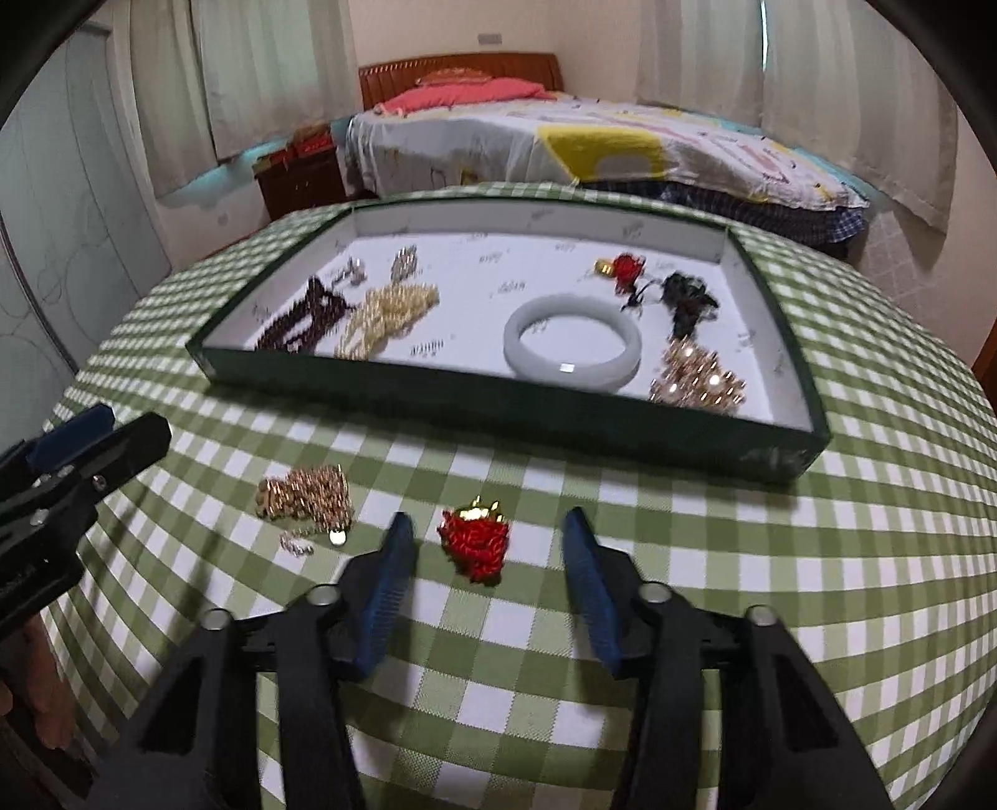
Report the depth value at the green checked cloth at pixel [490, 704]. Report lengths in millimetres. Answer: I'd say 93 millimetres.
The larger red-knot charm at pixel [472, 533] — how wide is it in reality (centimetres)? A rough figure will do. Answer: My estimate is 2 centimetres.
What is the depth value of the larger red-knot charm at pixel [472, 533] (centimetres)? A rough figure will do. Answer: Its depth is about 12 centimetres.
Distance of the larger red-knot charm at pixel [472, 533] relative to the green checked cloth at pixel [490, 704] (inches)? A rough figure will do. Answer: approx 2 inches
